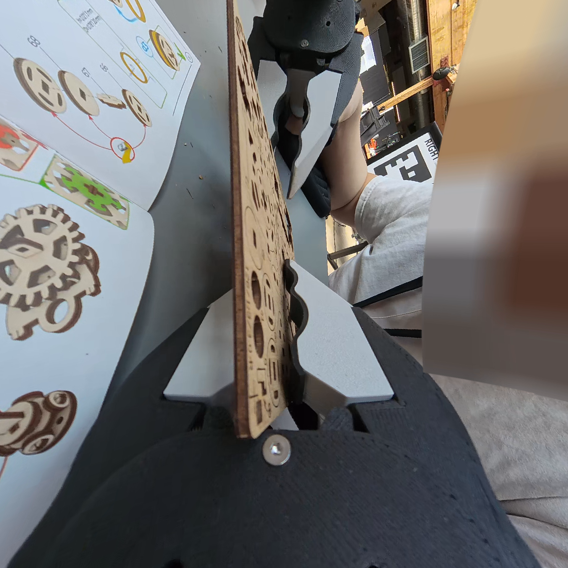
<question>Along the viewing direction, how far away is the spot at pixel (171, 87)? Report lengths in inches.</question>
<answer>6.0 in or so.</answer>
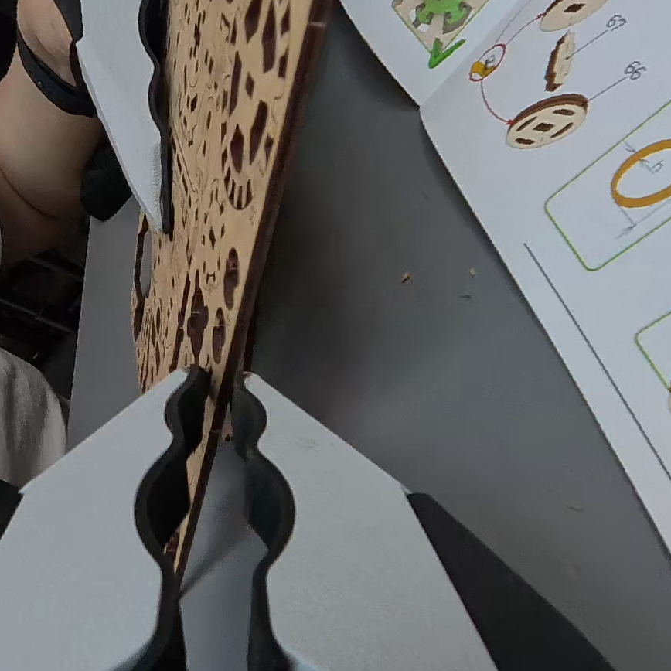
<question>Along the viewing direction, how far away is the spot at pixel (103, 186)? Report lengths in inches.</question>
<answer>15.1 in or so.</answer>
